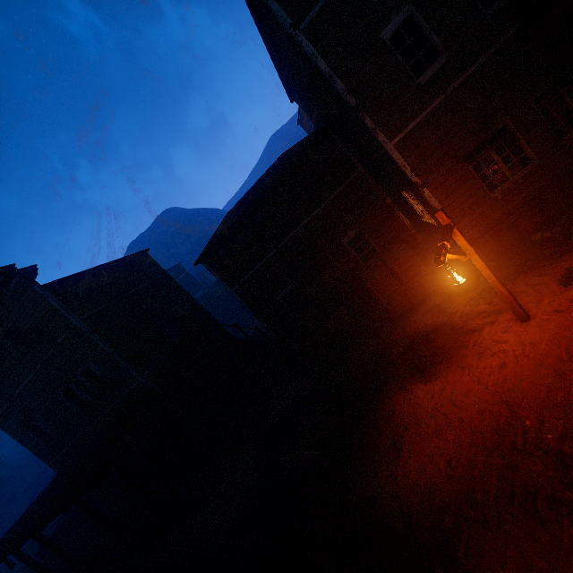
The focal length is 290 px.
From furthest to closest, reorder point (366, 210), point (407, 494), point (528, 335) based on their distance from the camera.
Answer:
1. point (366, 210)
2. point (528, 335)
3. point (407, 494)

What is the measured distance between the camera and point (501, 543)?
13.7 ft

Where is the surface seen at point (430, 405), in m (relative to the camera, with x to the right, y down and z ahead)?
(3.44, 2.84, 6.86)

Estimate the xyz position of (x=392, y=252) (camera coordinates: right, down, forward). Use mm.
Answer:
(4227, -1338, 11414)

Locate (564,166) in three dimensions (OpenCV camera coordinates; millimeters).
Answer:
(7816, -3385, 8055)

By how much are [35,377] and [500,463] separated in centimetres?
1958

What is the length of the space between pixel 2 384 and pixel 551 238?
24.8 meters

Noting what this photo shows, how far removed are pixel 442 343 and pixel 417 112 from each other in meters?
6.60

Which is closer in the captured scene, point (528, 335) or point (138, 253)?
point (528, 335)

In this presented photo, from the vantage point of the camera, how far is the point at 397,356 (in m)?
9.20

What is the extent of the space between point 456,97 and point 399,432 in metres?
9.02

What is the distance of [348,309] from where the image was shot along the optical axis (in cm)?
1355

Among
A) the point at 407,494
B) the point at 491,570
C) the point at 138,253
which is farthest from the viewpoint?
the point at 138,253

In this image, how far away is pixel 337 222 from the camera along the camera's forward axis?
12234 mm

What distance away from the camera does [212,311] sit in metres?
36.9

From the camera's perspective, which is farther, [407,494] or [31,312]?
[31,312]

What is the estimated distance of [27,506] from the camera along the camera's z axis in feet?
122

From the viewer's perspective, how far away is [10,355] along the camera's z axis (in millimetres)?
14680

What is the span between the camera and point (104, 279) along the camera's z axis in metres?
16.1

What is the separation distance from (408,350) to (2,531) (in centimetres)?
5382

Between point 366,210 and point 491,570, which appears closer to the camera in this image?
point 491,570

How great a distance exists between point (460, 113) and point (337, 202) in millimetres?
5007

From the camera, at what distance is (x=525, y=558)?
12.7 ft
